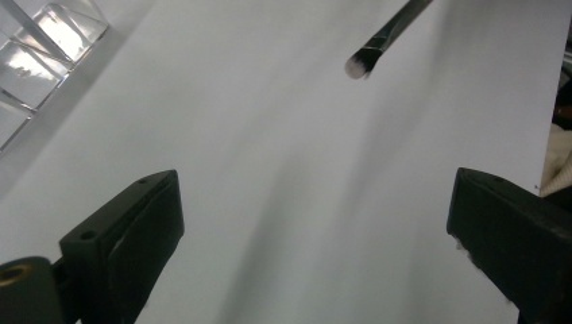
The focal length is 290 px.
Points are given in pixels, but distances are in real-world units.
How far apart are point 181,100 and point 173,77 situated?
0.020 m

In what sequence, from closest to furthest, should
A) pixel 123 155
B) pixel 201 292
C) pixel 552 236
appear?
1. pixel 552 236
2. pixel 201 292
3. pixel 123 155

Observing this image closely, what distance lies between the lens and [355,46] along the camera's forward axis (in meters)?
0.218

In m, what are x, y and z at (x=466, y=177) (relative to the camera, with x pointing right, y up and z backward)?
(0.053, -0.005, -0.086)

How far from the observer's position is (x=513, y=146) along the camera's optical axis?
0.191 metres

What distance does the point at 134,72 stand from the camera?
0.205 metres

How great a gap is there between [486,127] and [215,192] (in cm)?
18.3

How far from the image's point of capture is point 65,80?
20.1 cm

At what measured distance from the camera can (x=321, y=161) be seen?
185mm

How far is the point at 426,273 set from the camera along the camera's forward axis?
163mm

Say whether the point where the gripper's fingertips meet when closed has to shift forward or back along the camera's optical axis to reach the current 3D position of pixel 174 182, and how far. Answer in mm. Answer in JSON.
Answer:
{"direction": "back", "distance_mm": 25}

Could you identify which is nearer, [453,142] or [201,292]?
[201,292]

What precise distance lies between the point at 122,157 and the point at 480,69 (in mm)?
256

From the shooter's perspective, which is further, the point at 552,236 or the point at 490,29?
the point at 490,29

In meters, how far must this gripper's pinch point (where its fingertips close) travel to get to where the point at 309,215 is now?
0.064

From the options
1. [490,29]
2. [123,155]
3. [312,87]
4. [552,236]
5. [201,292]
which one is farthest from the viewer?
[490,29]

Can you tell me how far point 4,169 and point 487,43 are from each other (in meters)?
0.342

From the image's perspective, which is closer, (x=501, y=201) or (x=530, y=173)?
(x=501, y=201)

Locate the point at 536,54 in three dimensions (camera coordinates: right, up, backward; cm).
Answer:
(18.8, 8.1, -21.9)

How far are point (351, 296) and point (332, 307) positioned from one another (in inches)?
0.46

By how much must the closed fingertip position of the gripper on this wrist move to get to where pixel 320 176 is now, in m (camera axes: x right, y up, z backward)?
(0.011, -0.001, -0.068)

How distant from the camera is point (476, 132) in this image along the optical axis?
0.194 metres

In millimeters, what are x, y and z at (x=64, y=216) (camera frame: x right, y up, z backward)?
(-129, -32, -169)

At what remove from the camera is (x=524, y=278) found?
0.068m

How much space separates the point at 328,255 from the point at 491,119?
0.146 meters

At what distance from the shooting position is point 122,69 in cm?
20.6

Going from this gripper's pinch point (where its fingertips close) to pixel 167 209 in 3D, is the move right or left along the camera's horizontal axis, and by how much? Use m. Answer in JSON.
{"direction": "left", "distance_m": 0.044}
